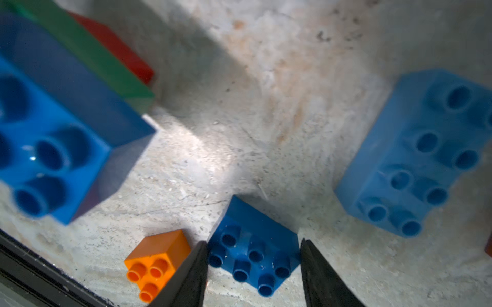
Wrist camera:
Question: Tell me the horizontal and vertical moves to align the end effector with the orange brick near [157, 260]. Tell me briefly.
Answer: Jog 5.6 cm to the left and 1.3 cm down.

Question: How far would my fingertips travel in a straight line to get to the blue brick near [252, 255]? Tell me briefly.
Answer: 0.5 cm away.

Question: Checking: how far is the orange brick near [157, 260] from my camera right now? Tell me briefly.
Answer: Its depth is about 10.4 cm.

